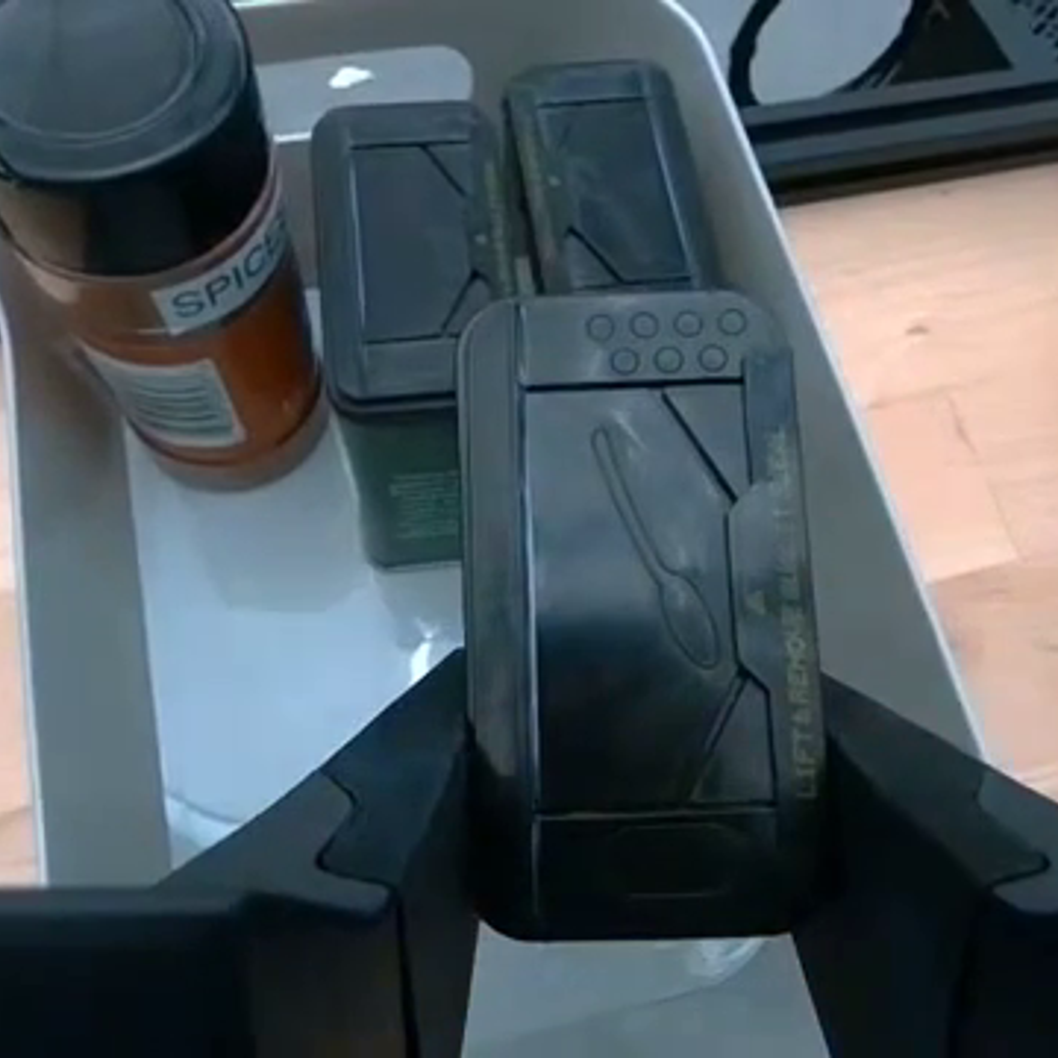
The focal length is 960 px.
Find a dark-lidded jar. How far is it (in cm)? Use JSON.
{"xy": [92, 92], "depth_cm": 12.8}
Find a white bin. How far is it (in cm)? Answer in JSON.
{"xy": [224, 642], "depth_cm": 20.9}
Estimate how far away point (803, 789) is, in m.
0.079
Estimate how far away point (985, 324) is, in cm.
25.6
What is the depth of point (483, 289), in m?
0.148
